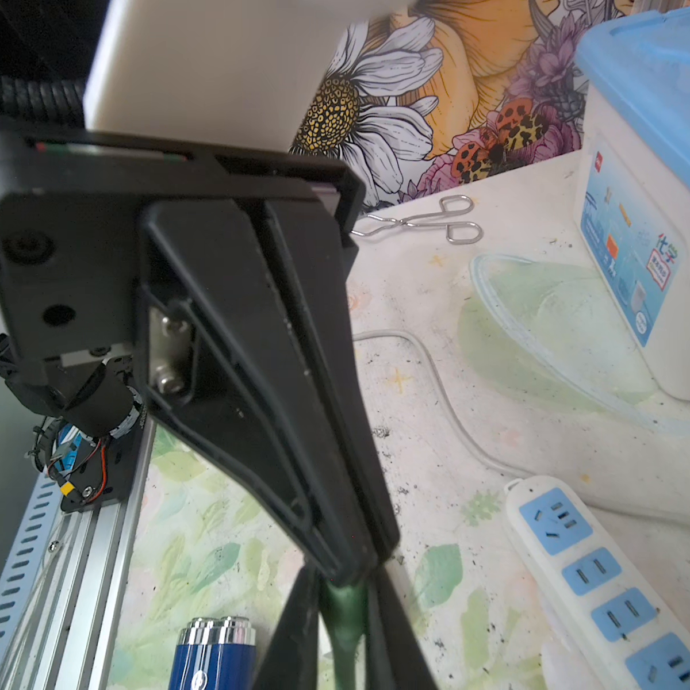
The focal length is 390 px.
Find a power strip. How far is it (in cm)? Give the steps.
Position in the image: (626, 631)
Edge pixels: (567, 628), (638, 572)
Apparent span = √((638 − 567)² + (628 − 572)²) = 90 px
Real span ≈ 5.5 cm
Distance = focal length × real span / apparent span = 390 × 5.5 / 90 = 23.8 cm
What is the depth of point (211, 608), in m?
0.309
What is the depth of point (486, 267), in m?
0.475
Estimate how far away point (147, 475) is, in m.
0.400
